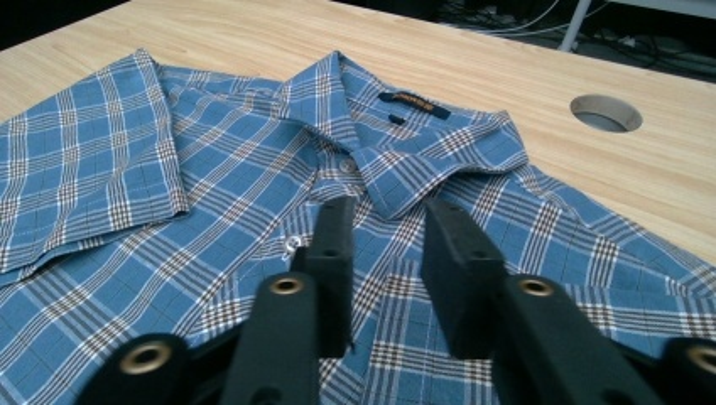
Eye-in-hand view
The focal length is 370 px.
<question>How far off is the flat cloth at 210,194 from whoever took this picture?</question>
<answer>Around 22.9 cm.</answer>
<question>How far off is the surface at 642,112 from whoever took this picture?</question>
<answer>Around 27.7 cm.</answer>
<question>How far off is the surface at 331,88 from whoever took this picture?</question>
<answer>Around 26.0 cm.</answer>
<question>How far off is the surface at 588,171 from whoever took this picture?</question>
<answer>Around 23.8 cm.</answer>
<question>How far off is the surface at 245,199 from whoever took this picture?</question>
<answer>Around 22.4 cm.</answer>
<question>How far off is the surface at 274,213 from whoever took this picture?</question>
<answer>Around 21.4 cm.</answer>
